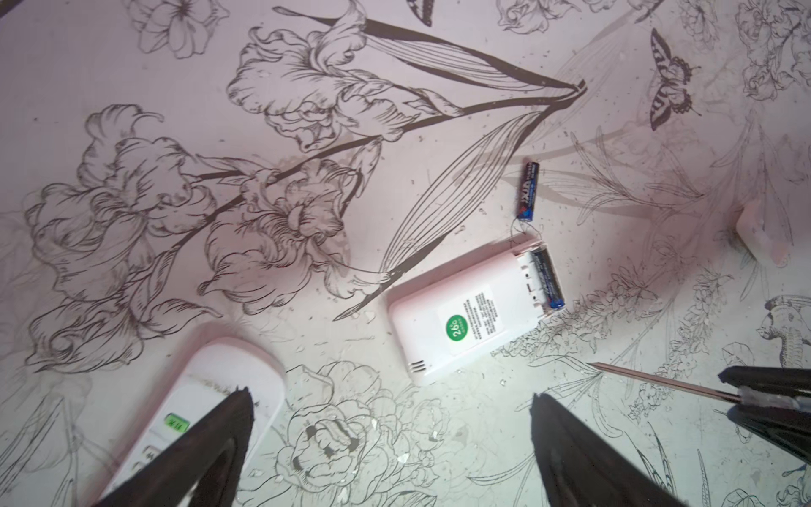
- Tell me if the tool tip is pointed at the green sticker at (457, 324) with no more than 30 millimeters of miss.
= No.
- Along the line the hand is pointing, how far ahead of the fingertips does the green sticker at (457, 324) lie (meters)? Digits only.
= 0.085
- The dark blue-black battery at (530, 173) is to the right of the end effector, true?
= Yes.
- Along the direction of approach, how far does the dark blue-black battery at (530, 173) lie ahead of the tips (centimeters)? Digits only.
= 15.6
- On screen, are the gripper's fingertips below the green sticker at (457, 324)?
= Yes.
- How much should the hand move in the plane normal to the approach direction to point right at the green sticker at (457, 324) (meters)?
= right by 0.047, then down by 0.039
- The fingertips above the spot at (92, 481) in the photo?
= Yes.
